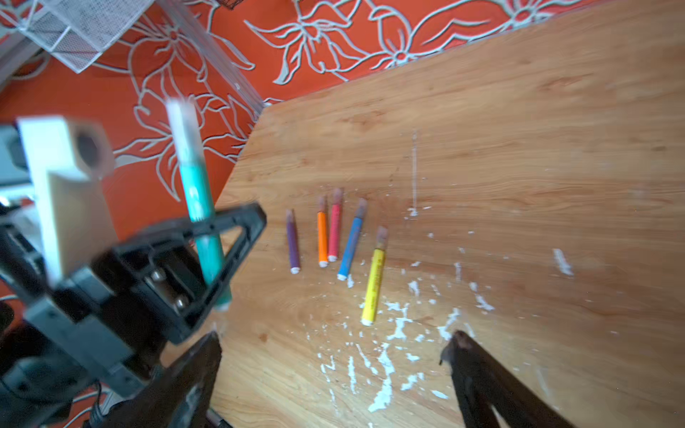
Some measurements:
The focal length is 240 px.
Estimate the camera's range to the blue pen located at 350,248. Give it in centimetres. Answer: Approximately 38.8 cm
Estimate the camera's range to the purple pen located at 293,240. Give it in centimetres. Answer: Approximately 46.1 cm
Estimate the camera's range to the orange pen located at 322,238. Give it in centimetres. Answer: Approximately 42.4 cm
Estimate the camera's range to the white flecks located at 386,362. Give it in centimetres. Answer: Approximately 29.8 cm
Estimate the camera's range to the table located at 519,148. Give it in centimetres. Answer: Approximately 33.9 cm
